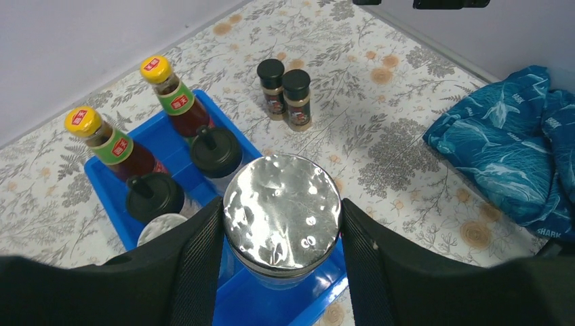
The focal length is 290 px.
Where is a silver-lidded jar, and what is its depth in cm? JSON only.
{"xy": [282, 203], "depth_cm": 13.5}
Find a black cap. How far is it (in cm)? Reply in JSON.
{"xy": [156, 195], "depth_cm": 33.2}
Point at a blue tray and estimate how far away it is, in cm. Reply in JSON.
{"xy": [250, 305], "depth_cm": 37.6}
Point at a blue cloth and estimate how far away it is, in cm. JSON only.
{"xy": [504, 135], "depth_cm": 40.6}
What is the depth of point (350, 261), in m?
0.114
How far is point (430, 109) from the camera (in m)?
0.489
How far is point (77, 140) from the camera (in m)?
0.531
